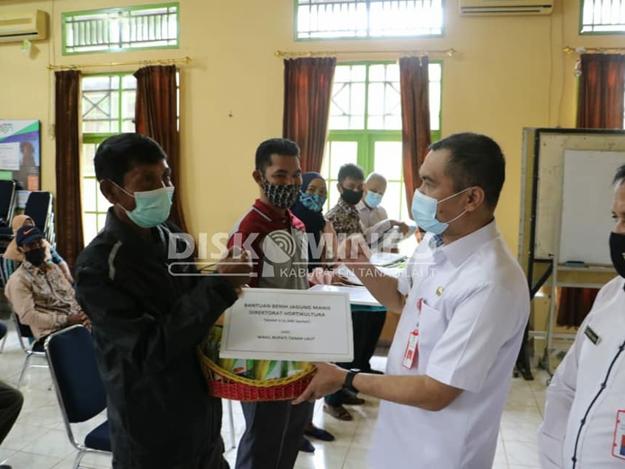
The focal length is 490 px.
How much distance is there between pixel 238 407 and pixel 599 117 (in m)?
4.51

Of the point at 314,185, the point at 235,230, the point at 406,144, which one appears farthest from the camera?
the point at 406,144

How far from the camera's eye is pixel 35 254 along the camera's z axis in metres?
3.58

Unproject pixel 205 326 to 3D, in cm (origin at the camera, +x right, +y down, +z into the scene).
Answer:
(-25, 22, 114)

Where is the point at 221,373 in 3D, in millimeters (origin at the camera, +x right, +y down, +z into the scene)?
(-232, 352, 1232)

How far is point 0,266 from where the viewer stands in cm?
410

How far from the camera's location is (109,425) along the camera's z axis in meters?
1.28

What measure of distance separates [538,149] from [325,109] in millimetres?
2418

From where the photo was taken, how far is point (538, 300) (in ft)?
16.7

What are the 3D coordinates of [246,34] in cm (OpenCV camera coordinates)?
(-78, -237, 576)

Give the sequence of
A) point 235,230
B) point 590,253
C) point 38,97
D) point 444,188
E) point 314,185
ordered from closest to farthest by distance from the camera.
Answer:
1. point 444,188
2. point 235,230
3. point 314,185
4. point 590,253
5. point 38,97

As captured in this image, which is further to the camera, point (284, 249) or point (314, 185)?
point (314, 185)

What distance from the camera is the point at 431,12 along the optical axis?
5.38 metres

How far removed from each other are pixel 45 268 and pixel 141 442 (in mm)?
2957

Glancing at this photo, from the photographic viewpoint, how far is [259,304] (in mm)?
1301

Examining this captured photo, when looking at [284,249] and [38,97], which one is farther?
[38,97]

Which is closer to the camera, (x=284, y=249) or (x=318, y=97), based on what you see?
(x=284, y=249)

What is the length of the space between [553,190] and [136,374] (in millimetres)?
3802

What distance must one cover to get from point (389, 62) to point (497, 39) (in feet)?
3.74

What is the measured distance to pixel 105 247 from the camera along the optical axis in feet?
3.91

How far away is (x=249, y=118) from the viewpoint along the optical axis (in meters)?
5.87

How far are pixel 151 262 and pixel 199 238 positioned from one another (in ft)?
16.3

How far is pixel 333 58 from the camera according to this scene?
18.0ft
